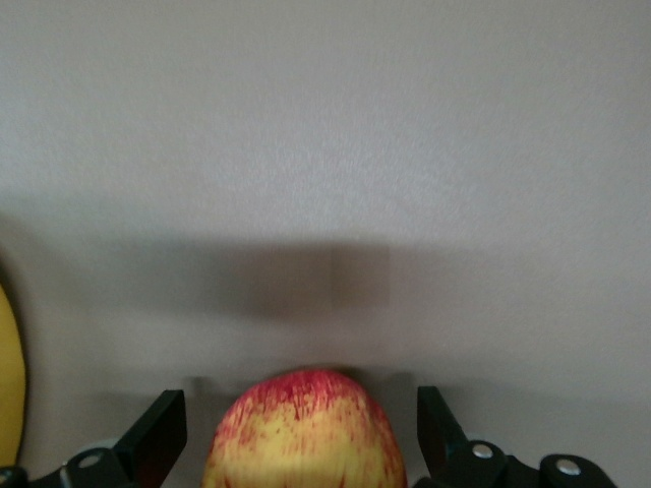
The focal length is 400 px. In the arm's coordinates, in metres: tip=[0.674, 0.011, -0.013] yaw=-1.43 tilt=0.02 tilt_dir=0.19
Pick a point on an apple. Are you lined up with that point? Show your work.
Apple: pixel (306, 432)
Spot straight below the gripper: (303, 397)
Offset right in the image ≈ 0.004 m
Offset up in the image ≈ 0.008 m (as if seen from straight overhead; perspective puts the point's pixel below the landing spot)
Image right, in the arm's axes = (cos(yaw), sin(yaw)) = (cos(-1.43), sin(-1.43)) = (0.140, -0.990)
Image up, in the arm's axes = (-sin(yaw), cos(yaw)) = (0.990, 0.140)
Move = offset right * image right + offset up * image up = 0.004 * (0.140, -0.990) + 0.008 * (0.990, 0.140) = (0.008, -0.003) m
Goal = tip + move = (0.674, 0.011) + (0.008, -0.003) = (0.682, 0.008) m
Length of the move = sqrt(0.008^2 + (-0.003)^2) = 0.009 m
Lined up (within 0.02 m)? 0.009 < 0.02, so yes
